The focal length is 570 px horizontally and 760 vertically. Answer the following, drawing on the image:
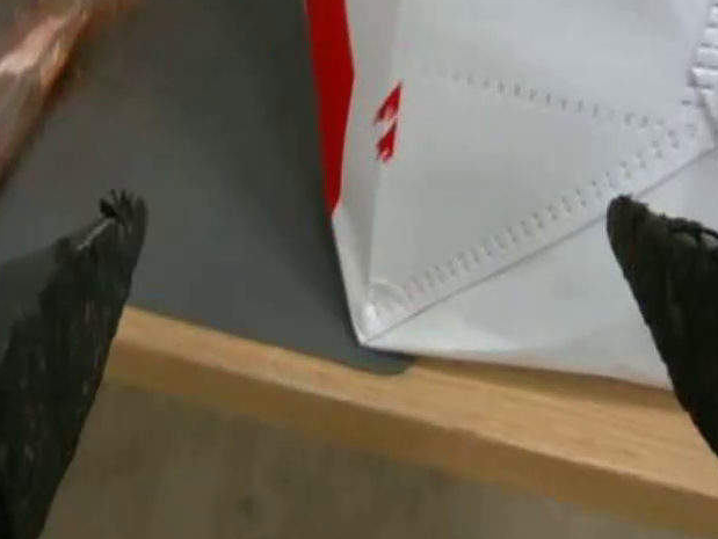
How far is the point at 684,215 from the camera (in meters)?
0.19

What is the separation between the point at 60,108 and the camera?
30.7 centimetres

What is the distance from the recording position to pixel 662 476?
0.22m

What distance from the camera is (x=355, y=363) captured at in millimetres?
235

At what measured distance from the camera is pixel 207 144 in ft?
1.00

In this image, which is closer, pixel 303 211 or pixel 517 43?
pixel 517 43

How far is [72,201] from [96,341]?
0.20 metres

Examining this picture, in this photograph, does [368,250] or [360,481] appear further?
[360,481]

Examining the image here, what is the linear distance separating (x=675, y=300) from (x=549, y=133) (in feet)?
0.29

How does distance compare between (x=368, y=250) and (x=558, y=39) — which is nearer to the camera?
(x=558, y=39)

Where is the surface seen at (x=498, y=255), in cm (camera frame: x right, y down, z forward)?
(5.0, -0.4, 20.6)

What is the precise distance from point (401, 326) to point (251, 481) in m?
0.87

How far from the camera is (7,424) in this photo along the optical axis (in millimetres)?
73

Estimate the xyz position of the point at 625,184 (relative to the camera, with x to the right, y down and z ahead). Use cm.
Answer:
(8.7, -2.1, 18.7)

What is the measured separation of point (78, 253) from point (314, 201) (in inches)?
7.88

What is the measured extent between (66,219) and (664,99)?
24.9 cm

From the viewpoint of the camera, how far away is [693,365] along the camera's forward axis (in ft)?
0.33

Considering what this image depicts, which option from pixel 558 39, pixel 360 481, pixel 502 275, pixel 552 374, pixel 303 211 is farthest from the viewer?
pixel 360 481

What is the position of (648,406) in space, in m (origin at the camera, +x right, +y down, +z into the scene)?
(0.118, 0.042, 0.239)

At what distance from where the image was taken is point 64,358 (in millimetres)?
87

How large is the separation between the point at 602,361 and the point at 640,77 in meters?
0.09

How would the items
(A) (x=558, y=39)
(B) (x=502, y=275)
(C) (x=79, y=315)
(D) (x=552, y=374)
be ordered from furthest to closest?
(D) (x=552, y=374), (B) (x=502, y=275), (A) (x=558, y=39), (C) (x=79, y=315)

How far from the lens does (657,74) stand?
0.559 ft
